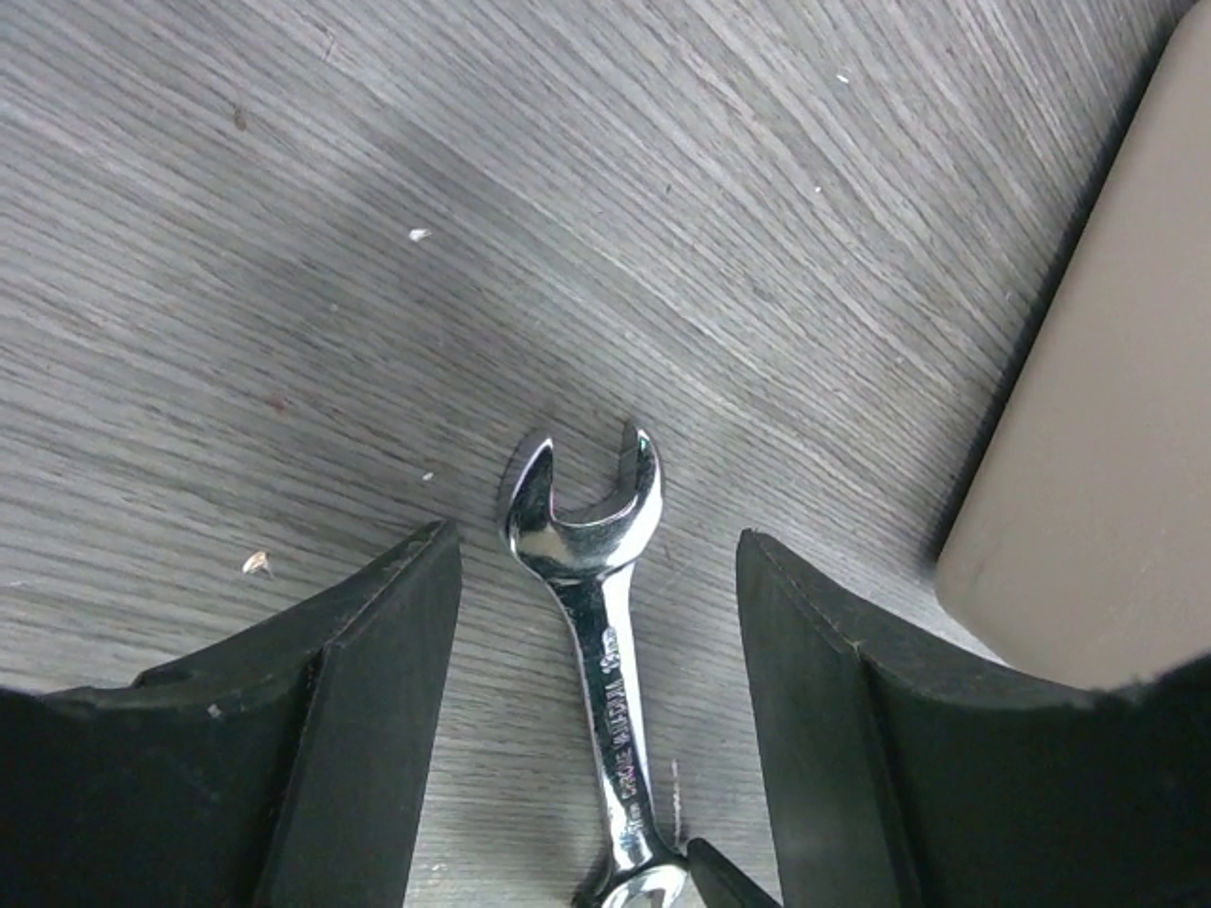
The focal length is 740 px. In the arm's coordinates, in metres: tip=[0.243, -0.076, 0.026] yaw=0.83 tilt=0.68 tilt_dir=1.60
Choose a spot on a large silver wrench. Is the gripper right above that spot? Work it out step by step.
Large silver wrench: pixel (581, 553)
Going straight down, the gripper lands at: (564, 514)
Offset right in the picture ≈ 0.004 m
Offset up in the picture ≈ -0.011 m
Picture right, in the arm's axes = (cos(yaw), sin(yaw)) = (cos(0.83), sin(0.83)) = (0.675, 0.738)
Picture up, in the arm's axes = (-sin(yaw), cos(yaw)) = (-0.738, 0.675)
Move = offset right * picture right + offset up * picture up = 0.004 * (0.675, 0.738) + (-0.011) * (-0.738, 0.675) = (0.011, -0.004) m
New position = tip + move = (0.243, -0.076) + (0.011, -0.004) = (0.254, -0.080) m
Length of the move = sqrt(0.011^2 + (-0.004)^2) = 0.012 m
Lined up (within 0.02 m)? 0.012 < 0.02, so yes
